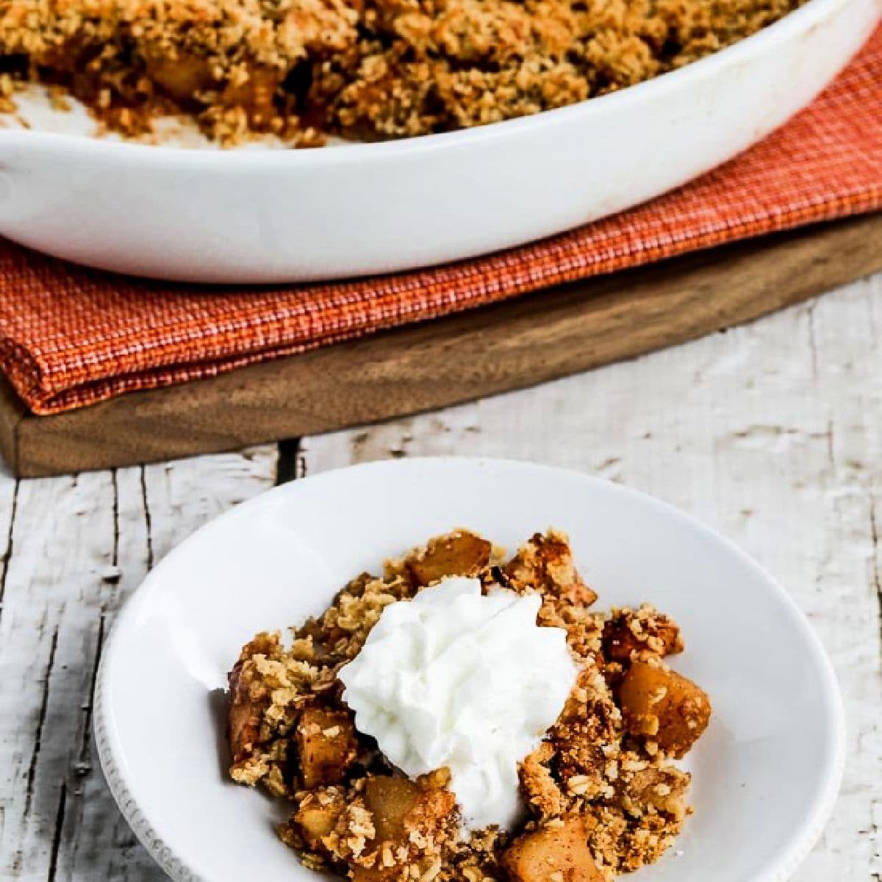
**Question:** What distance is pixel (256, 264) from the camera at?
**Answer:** 655 mm

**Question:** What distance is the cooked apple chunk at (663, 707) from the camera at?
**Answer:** 536 mm

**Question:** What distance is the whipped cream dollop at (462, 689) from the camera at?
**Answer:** 516 mm

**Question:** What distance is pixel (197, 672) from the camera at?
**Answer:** 555 mm

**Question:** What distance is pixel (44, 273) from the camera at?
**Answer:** 683 mm

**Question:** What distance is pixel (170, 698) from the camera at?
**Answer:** 544 mm

